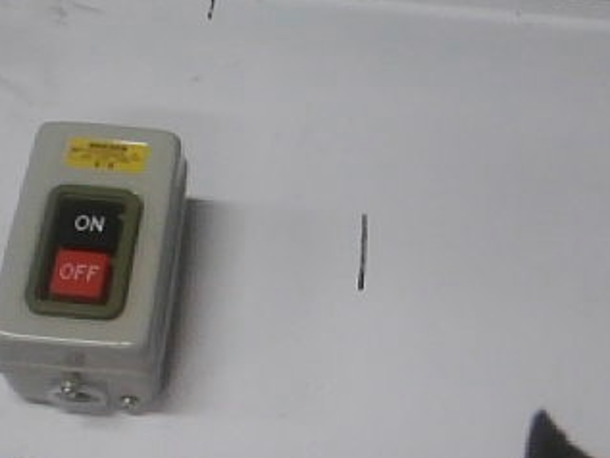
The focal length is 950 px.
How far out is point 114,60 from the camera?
1.456 feet

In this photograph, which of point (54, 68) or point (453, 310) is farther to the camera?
point (54, 68)

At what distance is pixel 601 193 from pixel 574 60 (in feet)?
0.26

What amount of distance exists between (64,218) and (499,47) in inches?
9.41

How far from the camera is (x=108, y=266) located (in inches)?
12.57

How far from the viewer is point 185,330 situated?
0.37 m

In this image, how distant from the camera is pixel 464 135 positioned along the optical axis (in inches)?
17.05

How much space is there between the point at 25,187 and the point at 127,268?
5.2 centimetres

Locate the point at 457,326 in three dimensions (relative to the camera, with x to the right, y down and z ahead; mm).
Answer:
(60, 39, 377)

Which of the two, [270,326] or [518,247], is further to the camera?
[518,247]

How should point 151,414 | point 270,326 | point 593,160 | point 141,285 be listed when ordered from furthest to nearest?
point 593,160
point 270,326
point 151,414
point 141,285

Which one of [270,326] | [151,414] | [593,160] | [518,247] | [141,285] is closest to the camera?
[141,285]

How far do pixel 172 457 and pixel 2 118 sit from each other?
0.18m

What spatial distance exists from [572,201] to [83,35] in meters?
0.24

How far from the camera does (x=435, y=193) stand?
414 millimetres

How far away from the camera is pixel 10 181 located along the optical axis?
401mm

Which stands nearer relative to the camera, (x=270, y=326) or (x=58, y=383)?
(x=58, y=383)

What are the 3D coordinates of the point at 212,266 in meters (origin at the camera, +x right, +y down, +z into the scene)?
(-0.038, 0.015, 0.384)

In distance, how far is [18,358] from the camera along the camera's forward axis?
12.36 inches

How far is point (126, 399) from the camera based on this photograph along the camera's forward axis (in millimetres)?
336

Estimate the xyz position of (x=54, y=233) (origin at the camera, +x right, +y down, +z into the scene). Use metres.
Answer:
(-0.087, 0.002, 0.325)

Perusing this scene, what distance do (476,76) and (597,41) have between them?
2.61 inches

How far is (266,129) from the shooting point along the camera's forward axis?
0.43m
